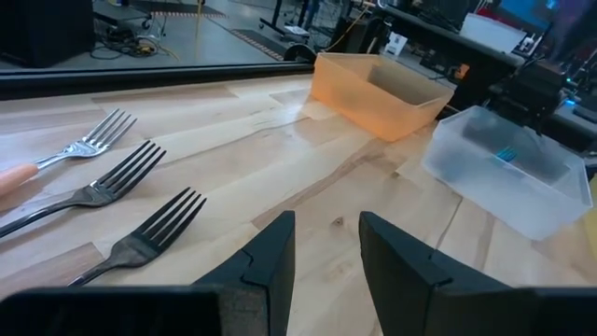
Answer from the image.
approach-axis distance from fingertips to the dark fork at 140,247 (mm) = 66
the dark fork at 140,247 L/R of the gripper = left
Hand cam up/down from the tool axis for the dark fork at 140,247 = down
